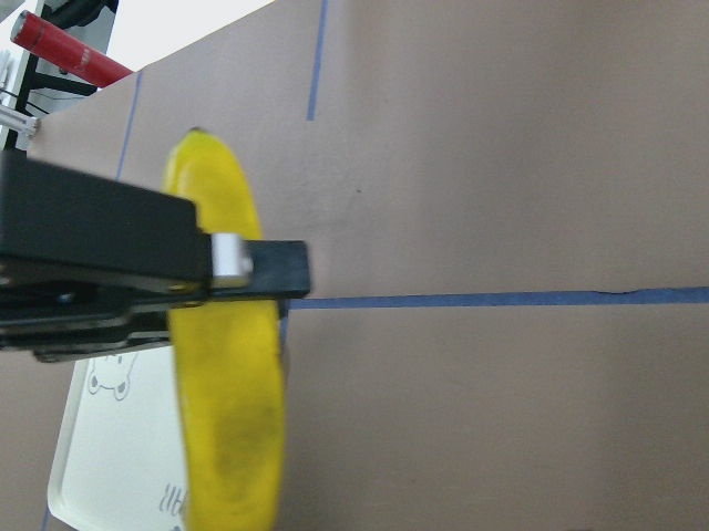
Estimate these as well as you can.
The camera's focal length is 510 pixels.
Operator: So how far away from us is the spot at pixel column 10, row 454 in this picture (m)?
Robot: approx. 0.793 m
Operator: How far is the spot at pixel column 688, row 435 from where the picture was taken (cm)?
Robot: approx. 29.8 cm
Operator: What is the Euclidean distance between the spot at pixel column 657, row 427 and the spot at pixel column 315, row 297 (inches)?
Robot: approx. 11.7 in
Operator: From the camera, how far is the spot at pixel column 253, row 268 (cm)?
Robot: approx. 15.7 cm
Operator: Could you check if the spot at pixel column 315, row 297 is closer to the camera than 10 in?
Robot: no
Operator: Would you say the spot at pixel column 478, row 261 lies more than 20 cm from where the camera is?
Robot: yes
